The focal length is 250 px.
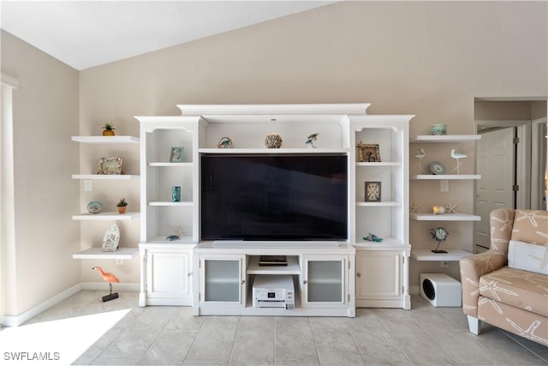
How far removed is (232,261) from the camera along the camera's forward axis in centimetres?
225

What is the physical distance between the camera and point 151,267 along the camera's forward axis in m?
2.38

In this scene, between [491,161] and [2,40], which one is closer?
[2,40]

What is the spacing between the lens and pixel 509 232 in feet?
7.09

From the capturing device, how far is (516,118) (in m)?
3.50

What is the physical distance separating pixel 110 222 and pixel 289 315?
2.16m

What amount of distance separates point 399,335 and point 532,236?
4.55ft

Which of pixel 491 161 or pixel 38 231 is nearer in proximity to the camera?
pixel 38 231

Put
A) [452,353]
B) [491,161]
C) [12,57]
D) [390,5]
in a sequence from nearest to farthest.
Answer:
[452,353]
[12,57]
[390,5]
[491,161]

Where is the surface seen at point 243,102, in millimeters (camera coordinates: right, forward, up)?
(-330, 2699, 874)

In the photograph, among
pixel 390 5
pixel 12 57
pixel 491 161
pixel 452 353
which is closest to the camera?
pixel 452 353

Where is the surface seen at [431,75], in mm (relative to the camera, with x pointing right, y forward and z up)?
(1695, 2682, 1155)

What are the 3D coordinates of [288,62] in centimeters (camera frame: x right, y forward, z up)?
(15, 271, 131)

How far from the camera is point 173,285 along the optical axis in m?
2.38

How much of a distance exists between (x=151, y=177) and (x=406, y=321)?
2732mm

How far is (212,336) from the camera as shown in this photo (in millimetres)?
1939

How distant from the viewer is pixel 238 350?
1782 millimetres

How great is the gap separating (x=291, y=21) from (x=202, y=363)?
3205mm

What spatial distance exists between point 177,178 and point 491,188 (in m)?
4.51

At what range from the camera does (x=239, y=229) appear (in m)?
2.43

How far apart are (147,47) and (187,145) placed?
3.68ft

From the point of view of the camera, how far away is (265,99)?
106 inches
